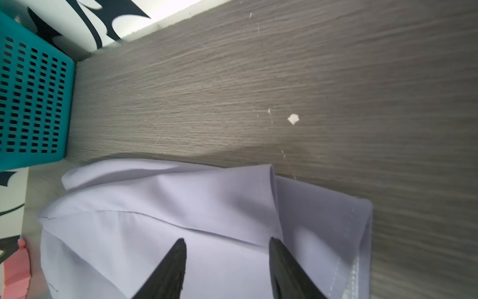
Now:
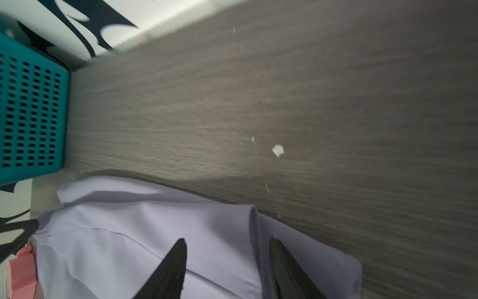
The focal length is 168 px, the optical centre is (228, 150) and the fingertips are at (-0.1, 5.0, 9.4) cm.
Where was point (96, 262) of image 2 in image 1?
[103, 242]
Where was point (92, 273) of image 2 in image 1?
[99, 254]
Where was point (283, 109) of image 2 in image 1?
[298, 82]
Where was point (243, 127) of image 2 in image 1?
[259, 100]
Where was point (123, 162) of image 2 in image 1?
[134, 145]
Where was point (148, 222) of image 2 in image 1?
[164, 192]
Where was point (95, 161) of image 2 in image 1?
[103, 146]
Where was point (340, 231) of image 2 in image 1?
[352, 184]
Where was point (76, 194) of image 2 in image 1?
[83, 178]
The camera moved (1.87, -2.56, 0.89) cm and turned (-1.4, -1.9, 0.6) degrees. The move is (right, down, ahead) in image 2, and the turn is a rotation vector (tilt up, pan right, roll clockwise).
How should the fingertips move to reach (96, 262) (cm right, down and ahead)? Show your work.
In image 1: (103, 242)
Lens distortion: small
Corrected for the turn = (103, 242) rotated by (1.4, 1.9, -0.6) degrees = (114, 236)
Disparity in y = 236 - 262 = -26 px
Pixels from centre = 236 - 150 = 86 px
Depth = (focal length * move down - pixels from centre * move ahead) / disparity = (168 * (-2.56) - 86 * 0.89) / (-26) = (-430.08 - 76.54) / (-26) = -506.62 / (-26) = 19.5 cm
Right of the camera ≈ -15.4 cm
Down from the camera ≈ 12.2 cm
Offset = (right, down, depth) - fingertips = (-15.4, 12.2, 19.5) - (-0.1, 5.0, 9.4) = (-15.3, 7.2, 10.1) cm
Between the fingers? no
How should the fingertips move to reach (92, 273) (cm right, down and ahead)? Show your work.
In image 1: (99, 254)
Lens distortion: small
Corrected for the turn = (99, 254) rotated by (1.4, 1.9, -0.6) degrees = (110, 247)
Disparity in y = 247 - 273 = -26 px
Pixels from centre = 247 - 150 = 97 px
Depth = (focal length * move down - pixels from centre * move ahead) / disparity = (168 * (-2.56) - 97 * 0.89) / (-26) = (-430.08 - 86.33) / (-26) = -516.41 / (-26) = 19.9 cm
Right of the camera ≈ -16.2 cm
Down from the camera ≈ 13.7 cm
Offset = (right, down, depth) - fingertips = (-16.2, 13.7, 19.9) - (-0.1, 5.0, 9.4) = (-16.1, 8.7, 10.5) cm
Between the fingers? no
